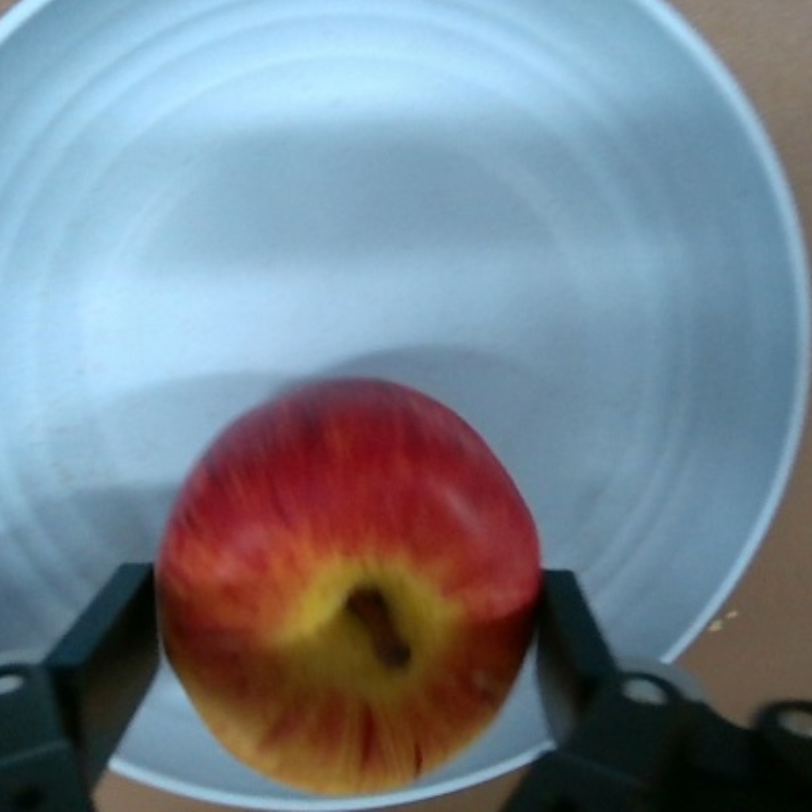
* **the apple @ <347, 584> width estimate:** 6 cm
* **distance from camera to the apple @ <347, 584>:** 13 cm
